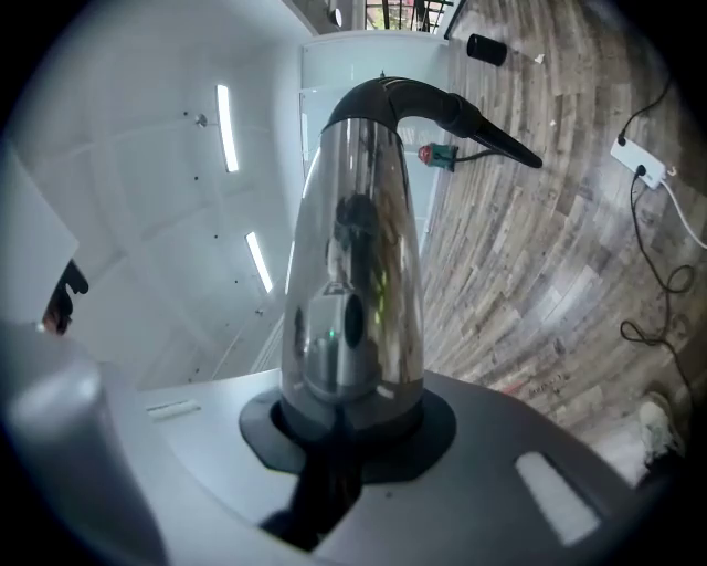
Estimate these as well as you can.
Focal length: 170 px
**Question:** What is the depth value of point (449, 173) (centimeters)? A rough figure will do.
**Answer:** About 194 centimeters.

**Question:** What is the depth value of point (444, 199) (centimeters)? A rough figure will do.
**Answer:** About 214 centimeters.

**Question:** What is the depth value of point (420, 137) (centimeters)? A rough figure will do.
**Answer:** About 208 centimeters.

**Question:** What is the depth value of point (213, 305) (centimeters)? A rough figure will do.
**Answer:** About 259 centimeters.

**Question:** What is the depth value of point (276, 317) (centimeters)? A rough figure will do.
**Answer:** About 376 centimeters.

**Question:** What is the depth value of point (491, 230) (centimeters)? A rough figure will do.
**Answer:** About 107 centimeters.

